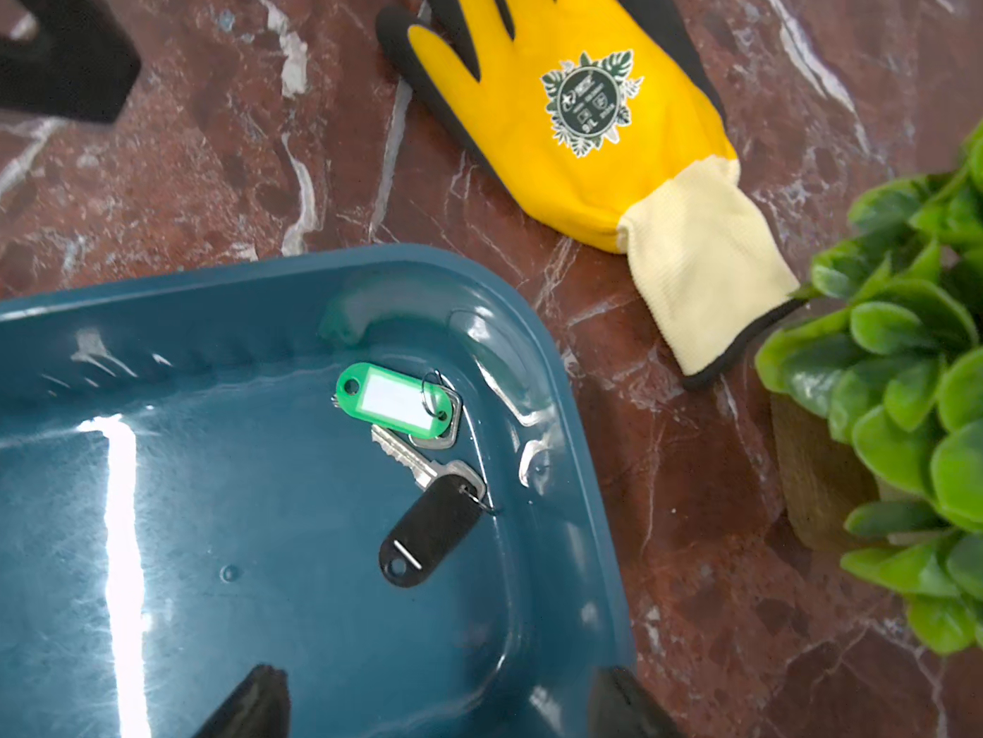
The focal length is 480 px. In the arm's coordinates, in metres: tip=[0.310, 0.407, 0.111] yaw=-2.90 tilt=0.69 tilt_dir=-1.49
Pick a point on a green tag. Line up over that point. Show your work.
Green tag: at (397, 402)
Where the gripper would land: (407, 605)
Error right in the image ≈ -0.005 m
Error up in the image ≈ 0.074 m
Image right, in the arm's axes = (cos(yaw), sin(yaw)) = (cos(-2.90), sin(-2.90)) = (-0.971, -0.239)
Image up, in the arm's axes = (-sin(yaw), cos(yaw)) = (0.239, -0.971)
Move = error right × image right + error up × image up = -0.005 × (-0.971, -0.239) + 0.074 × (0.239, -0.971) = (0.023, -0.071) m
Goal = tip + move = (0.310, 0.407) + (0.023, -0.071) = (0.333, 0.336) m
Distance to move = √(0.023² + (-0.071)²) = 0.075 m
Already lined up (within 0.02 m)? 0.075 ≥ 0.02, so no
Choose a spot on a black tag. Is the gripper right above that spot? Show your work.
Black tag: at (430, 530)
Where the gripper would land: (407, 605)
Error right in the image ≈ 0.009 m
Error up in the image ≈ 0.027 m
Image right, in the arm's axes = (cos(yaw), sin(yaw)) = (cos(-2.90), sin(-2.90)) = (-0.971, -0.239)
Image up, in the arm's axes = (-sin(yaw), cos(yaw)) = (0.239, -0.971)
Move = error right × image right + error up × image up = 0.009 × (-0.971, -0.239) + 0.027 × (0.239, -0.971) = (-0.002, -0.028) m
Goal = tip + move = (0.310, 0.407) + (-0.002, -0.028) = (0.308, 0.379) m
Distance to move = √((-0.002)² + (-0.028)²) = 0.028 m
Lined up (within 0.02 m)? 0.028 ≥ 0.02, so no
